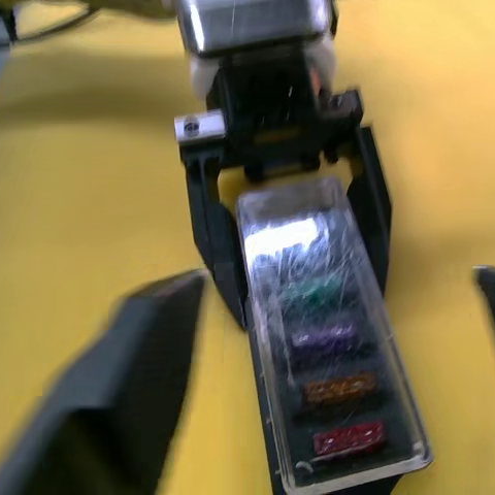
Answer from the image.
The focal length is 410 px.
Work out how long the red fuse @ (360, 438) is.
1.9 cm

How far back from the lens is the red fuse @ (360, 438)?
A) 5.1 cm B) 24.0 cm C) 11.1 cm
C) 11.1 cm

